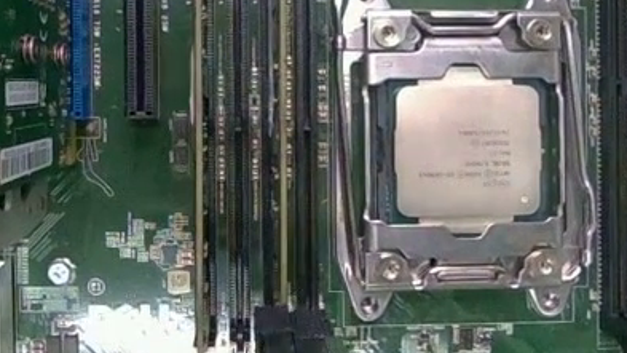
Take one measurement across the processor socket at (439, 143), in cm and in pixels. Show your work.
Actual span ≈ 7.5 cm
Endpoints: (336, 146), (583, 140)
Span in the image = sqrt((583 - 336)^2 + (146 - 140)^2) = 247 px
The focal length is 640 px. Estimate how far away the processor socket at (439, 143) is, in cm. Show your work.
Distance = focal length * actual span / span in the image = 640 * 7.5 / 247 = 19.4 cm
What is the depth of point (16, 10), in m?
0.139
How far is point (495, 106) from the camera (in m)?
0.186
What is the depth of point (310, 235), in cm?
19.0
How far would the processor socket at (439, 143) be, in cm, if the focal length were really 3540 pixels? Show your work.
Distance = focal length * actual span / span in the image = 3540 * 7.5 / 247 = 107.5 cm
